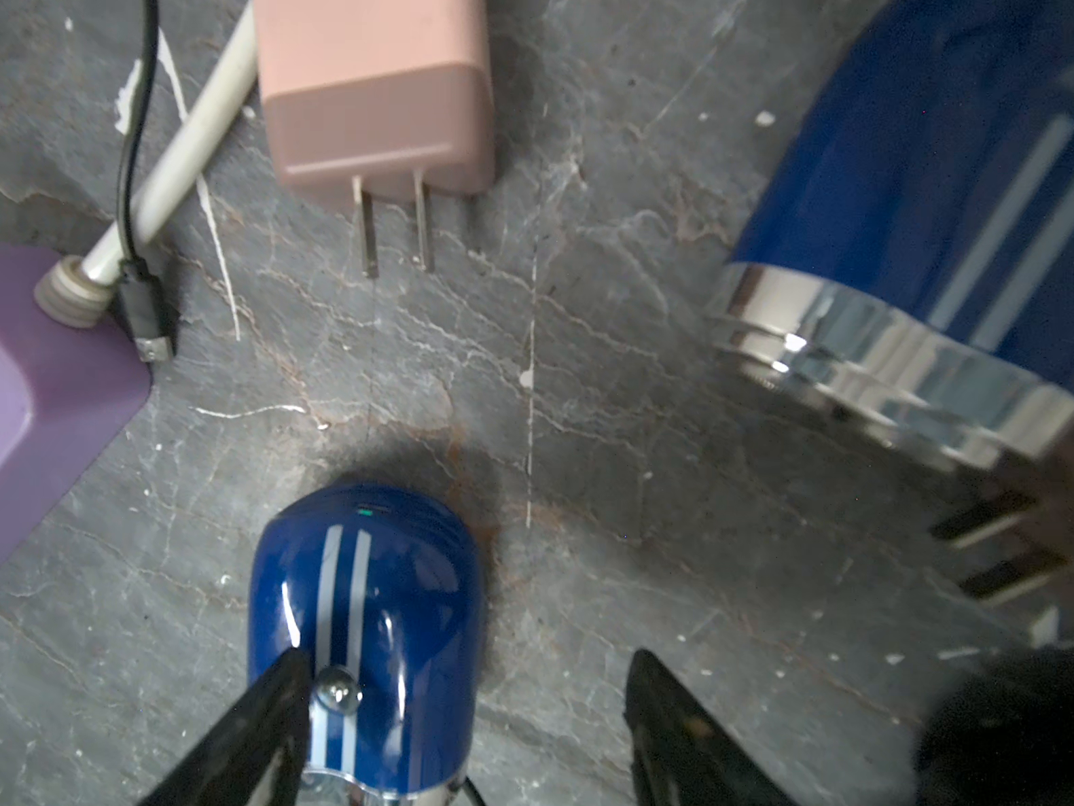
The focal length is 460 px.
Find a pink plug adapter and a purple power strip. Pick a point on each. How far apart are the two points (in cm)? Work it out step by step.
Pink plug adapter: at (372, 72), depth: about 7.8 cm
Purple power strip: at (56, 383), depth: about 10.3 cm
Gap in the image plane: about 9.1 cm
Depth gap = 10.3 - 7.8 = 2.5 cm
Total distance = sqrt(gap in the image plane^2 + depth gap^2) = sqrt(9.1^2 + 2.5^2) = 9.4 cm
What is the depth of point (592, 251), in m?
0.102
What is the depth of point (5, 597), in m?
0.151
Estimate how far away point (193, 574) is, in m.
0.137
